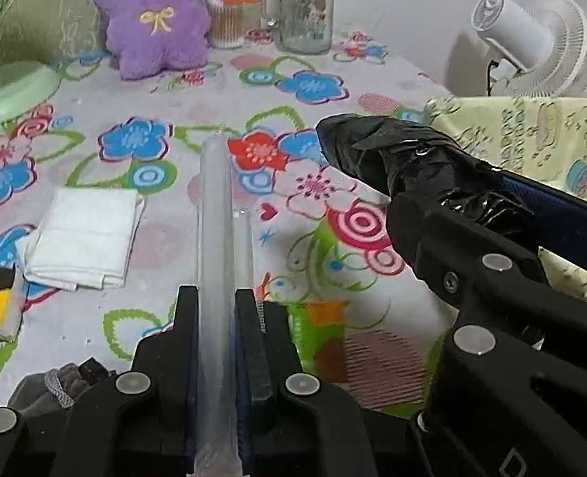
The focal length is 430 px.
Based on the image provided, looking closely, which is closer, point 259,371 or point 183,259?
point 259,371

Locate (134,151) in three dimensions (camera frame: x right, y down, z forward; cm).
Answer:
(-14.9, -8.1, 38.1)

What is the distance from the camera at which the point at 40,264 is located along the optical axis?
248 mm

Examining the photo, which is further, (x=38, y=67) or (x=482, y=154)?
(x=38, y=67)

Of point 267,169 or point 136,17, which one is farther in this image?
point 136,17

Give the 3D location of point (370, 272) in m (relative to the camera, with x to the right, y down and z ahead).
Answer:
(0.054, 0.024, 0.294)

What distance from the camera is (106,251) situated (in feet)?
0.870

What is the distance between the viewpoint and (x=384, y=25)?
745 mm

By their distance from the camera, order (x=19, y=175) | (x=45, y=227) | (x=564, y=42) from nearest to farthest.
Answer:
(x=45, y=227) → (x=19, y=175) → (x=564, y=42)

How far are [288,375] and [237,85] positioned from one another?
455 mm

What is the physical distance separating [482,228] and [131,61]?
50.1cm

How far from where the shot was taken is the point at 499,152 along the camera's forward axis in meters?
0.303

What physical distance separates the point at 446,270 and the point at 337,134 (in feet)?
0.292

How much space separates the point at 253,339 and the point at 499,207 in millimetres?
79

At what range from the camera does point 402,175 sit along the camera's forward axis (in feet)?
0.451

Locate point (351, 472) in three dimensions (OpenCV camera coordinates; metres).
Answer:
(0.010, 0.036, 0.059)

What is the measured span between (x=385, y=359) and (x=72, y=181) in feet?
0.969

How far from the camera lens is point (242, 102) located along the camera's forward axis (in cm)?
45.6

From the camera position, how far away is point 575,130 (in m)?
0.317

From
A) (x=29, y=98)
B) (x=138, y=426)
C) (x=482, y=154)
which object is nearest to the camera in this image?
(x=138, y=426)

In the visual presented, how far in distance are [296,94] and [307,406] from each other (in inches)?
17.49

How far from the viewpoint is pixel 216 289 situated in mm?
105

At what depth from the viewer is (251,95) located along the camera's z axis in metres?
0.469
